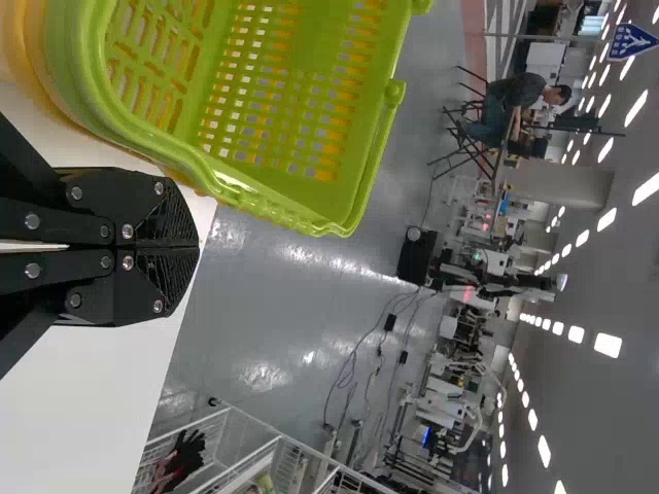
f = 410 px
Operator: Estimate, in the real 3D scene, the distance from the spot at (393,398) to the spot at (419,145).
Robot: Approximately 3.93 meters
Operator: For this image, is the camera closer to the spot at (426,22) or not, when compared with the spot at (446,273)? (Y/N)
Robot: Y
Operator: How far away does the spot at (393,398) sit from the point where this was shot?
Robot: Approximately 6.11 meters
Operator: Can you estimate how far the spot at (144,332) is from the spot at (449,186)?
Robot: Approximately 5.66 meters
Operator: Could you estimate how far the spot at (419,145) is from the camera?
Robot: Approximately 3.99 meters
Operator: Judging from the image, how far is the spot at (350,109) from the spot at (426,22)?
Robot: Approximately 3.50 meters
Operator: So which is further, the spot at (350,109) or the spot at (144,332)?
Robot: The spot at (144,332)
